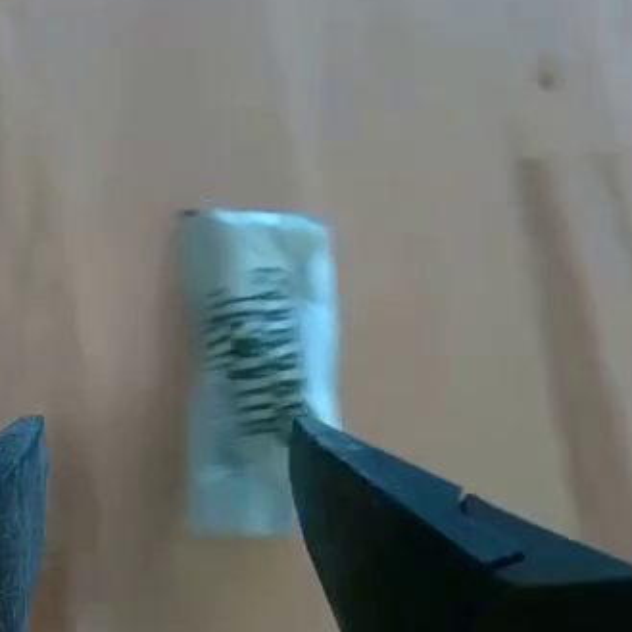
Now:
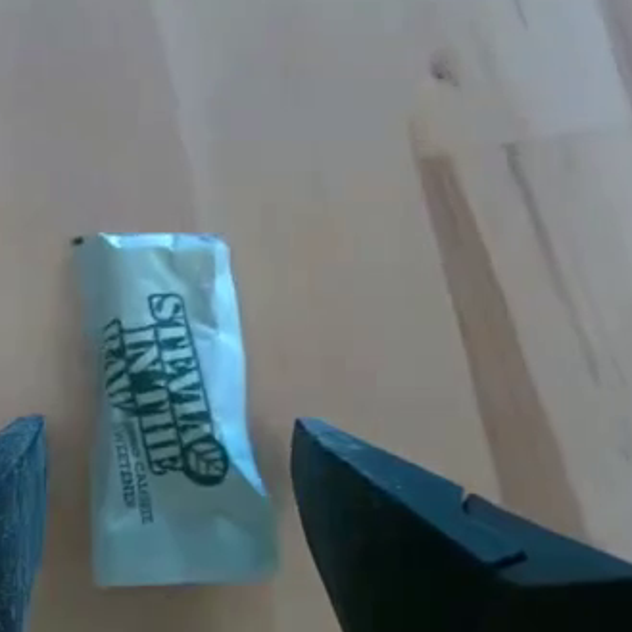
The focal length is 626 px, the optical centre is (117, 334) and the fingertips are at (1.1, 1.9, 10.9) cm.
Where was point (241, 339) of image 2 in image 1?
[337, 315]
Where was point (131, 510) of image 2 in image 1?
[223, 464]
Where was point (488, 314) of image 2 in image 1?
[569, 311]
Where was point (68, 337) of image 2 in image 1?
[172, 299]
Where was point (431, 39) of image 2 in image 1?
[536, 45]
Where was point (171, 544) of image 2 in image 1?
[258, 499]
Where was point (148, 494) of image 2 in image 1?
[241, 451]
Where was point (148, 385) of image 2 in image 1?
[248, 351]
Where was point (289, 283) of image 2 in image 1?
[384, 268]
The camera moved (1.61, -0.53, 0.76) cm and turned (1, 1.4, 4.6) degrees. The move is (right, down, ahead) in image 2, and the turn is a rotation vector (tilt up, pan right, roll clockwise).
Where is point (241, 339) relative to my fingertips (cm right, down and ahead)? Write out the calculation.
In image 1: (337, 315)
Lens distortion: small
With the camera's turn undone = (337, 315) rotated by (-1, -1.4, -4.6) degrees = (318, 309)
Shift in x = 318 − 241 = 77 px
Pixels from centre = 318 − 117 = 201 px
Depth = (focal length × move right − pixels from centre × move ahead) ÷ shift = (626 × 1.61 − 201 × 0.76) ÷ 77 = (1007.86 − 152.76) ÷ 77 = 855.1 ÷ 77 = 11.1 cm
Right of the camera = (x − centre x) × depth ÷ focal length = (241 − 117) × 11.1 ÷ 626 = 2.2 cm
Down from the camera = (y − centre y) × depth ÷ focal length = (339 − 334) × 11.1 ÷ 626 = 0.1 cm
Offset = (right, down, depth) − fingertips = (2.2, 0.1, 11.1) − (1.1, 1.9, 10.9) = (1.1, -1.8, 0.2) cm
If I closed now, would that point be between the fingertips? maybe
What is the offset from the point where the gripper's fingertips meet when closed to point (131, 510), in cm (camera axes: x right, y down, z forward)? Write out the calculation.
In image 1: (223, 464)
Lens distortion: small
With the camera's turn undone = (223, 464) rotated by (-1, -1.4, -4.6) degrees = (218, 467)
Shift in x = 218 − 131 = 87 px
Pixels from centre = 218 − 117 = 101 px
Depth = (focal length × move right − pixels from centre × move ahead) ÷ shift = (626 × 1.61 − 101 × 0.76) ÷ 87 = (1007.86 − 76.76) ÷ 87 = 931.1 ÷ 87 = 10.7 cm
Right of the camera = (x − centre x) × depth ÷ focal length = (131 − 117) × 10.7 ÷ 626 = 0.2 cm
Down from the camera = (y − centre y) × depth ÷ focal length = (510 − 334) × 10.7 ÷ 626 = 3.0 cm
Offset = (right, down, depth) − fingertips = (0.2, 3.0, 10.7) − (1.1, 1.9, 10.9) = (-0.9, 1.1, -0.2) cm
If I closed now, would that point be between the fingertips? maybe
